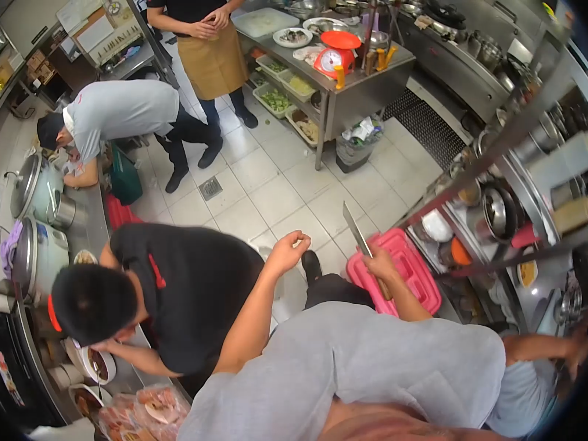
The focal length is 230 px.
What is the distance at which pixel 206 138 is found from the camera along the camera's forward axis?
5.328 ft

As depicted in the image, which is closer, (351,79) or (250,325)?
(250,325)

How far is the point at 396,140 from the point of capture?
5.321ft

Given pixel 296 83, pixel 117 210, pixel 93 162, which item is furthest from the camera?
pixel 296 83

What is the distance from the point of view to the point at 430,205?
707mm

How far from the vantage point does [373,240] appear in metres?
0.88

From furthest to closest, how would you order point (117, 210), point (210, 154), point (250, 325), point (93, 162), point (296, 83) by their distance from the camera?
point (210, 154) > point (296, 83) > point (117, 210) > point (93, 162) > point (250, 325)

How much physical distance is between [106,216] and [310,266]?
1.15 metres

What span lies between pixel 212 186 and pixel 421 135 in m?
1.78

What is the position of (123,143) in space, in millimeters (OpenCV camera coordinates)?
(-1461, -626, 1441)

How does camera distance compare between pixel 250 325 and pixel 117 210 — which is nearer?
pixel 250 325

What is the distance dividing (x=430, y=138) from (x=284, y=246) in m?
1.82

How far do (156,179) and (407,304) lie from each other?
1884mm

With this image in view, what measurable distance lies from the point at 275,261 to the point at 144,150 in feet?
6.16

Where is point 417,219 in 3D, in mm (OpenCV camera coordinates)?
(507, 7, 825)

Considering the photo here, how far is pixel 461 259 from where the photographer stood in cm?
72.9

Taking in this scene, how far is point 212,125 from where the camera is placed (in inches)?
64.68

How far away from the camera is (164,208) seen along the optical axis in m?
1.54

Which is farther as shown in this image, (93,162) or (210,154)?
(210,154)

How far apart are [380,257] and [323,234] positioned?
900 millimetres

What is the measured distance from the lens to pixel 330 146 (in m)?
1.41

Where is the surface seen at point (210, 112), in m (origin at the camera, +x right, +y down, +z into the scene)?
(-0.669, -0.857, 1.576)

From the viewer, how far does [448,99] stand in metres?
1.58
